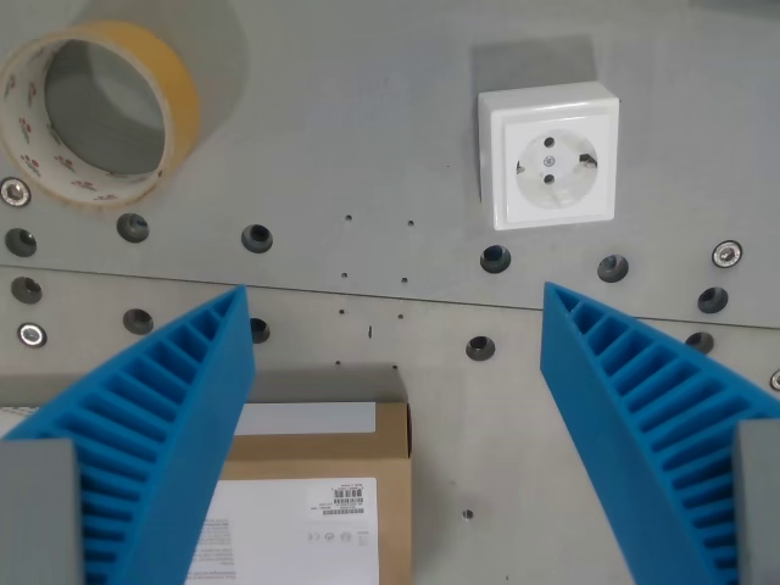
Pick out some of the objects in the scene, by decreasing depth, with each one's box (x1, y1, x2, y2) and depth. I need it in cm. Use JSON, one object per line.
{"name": "cardboard box", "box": [222, 403, 412, 585], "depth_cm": 43.6}
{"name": "white power socket", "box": [478, 82, 619, 230], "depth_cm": 37.6}
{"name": "yellow tape roll", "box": [0, 21, 200, 207], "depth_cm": 37.0}

